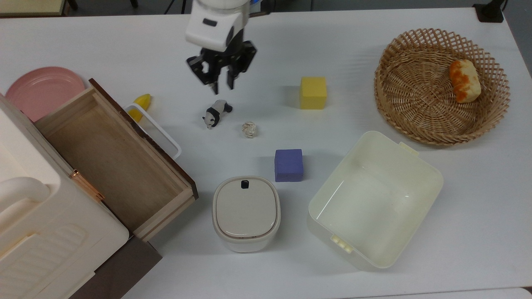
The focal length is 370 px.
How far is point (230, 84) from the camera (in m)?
0.758
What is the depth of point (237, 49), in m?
0.643
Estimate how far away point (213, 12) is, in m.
0.557
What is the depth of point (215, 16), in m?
0.556
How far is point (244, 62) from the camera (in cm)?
72.0
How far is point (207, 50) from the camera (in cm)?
64.0
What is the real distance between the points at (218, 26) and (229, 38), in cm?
2.7
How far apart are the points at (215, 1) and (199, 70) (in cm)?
15.9
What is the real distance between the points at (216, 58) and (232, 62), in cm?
3.6
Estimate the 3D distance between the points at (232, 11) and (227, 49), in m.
0.081
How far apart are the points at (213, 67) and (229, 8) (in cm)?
16.7
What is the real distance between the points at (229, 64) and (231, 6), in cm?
16.3
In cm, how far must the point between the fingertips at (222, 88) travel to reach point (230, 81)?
2.4
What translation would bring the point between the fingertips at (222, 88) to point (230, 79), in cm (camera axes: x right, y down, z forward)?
2.0, -1.3, -2.0
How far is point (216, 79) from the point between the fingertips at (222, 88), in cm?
5.2
